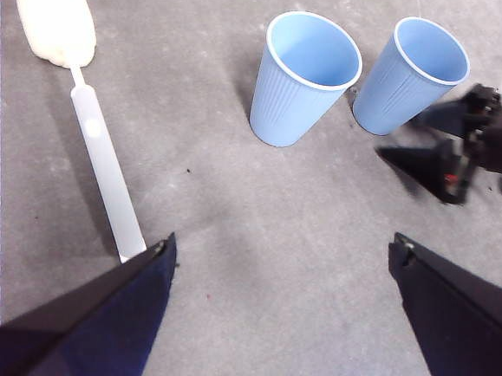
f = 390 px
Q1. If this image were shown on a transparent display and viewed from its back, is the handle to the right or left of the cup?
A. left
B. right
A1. B

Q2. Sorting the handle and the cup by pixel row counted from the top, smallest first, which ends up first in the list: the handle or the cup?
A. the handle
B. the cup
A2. B

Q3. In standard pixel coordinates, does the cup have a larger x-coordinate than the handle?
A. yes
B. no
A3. A

